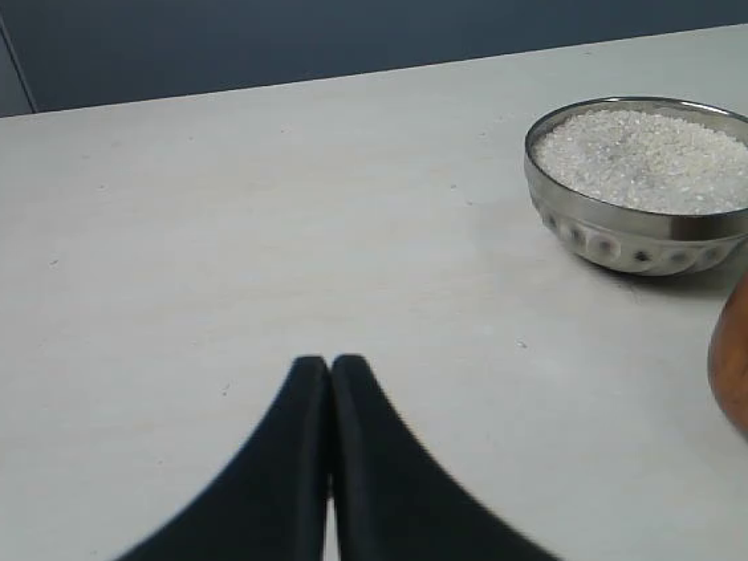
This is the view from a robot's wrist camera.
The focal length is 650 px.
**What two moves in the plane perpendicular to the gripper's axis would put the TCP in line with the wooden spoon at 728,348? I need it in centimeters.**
right 16.6cm, down 6.9cm

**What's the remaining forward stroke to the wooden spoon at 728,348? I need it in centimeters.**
13.7cm

